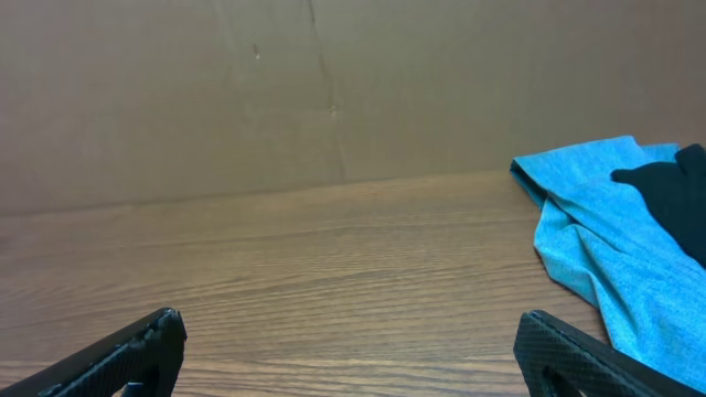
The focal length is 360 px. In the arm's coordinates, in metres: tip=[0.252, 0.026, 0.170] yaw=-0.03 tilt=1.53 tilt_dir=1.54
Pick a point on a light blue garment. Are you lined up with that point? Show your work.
Light blue garment: pixel (601, 236)
Going straight down, the gripper lands: below the picture
Offset right in the picture ≈ 0.224 m
Offset up in the picture ≈ 0.225 m
Picture right, in the arm's axes = (cos(yaw), sin(yaw)) = (cos(-0.03), sin(-0.03)) = (1.000, -0.030)
Picture up, in the arm's axes = (-sin(yaw), cos(yaw)) = (0.030, 1.000)
Move = offset right * picture right + offset up * picture up = 0.224 * (1.000, -0.030) + 0.225 * (0.030, 1.000) = (0.231, 0.218) m
New position = tip + move = (0.252, 0.026) + (0.231, 0.218) = (0.483, 0.244) m
Length of the move = sqrt(0.231^2 + 0.218^2) = 0.318 m
Lined up (within 0.02 m)? 0.318 >= 0.02, so no
